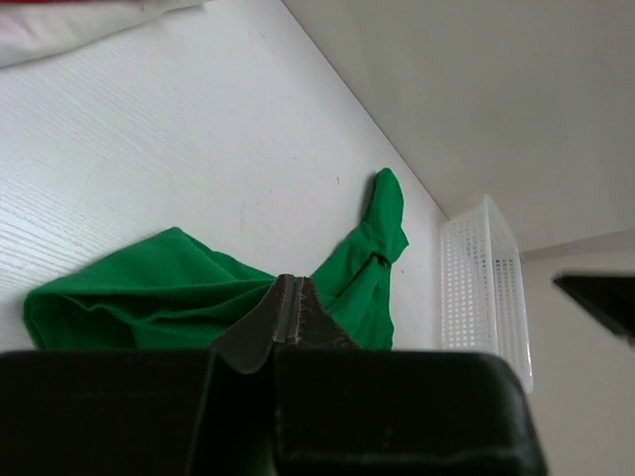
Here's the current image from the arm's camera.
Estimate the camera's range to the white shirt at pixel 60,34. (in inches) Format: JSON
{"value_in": 10.0}

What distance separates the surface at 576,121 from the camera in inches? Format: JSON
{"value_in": 24.0}

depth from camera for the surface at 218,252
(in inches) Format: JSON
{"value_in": 13.6}

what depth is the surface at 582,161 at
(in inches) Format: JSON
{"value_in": 26.7}

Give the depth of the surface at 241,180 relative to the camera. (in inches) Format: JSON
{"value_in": 15.1}

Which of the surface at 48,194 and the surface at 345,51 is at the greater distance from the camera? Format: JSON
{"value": "surface at 345,51"}

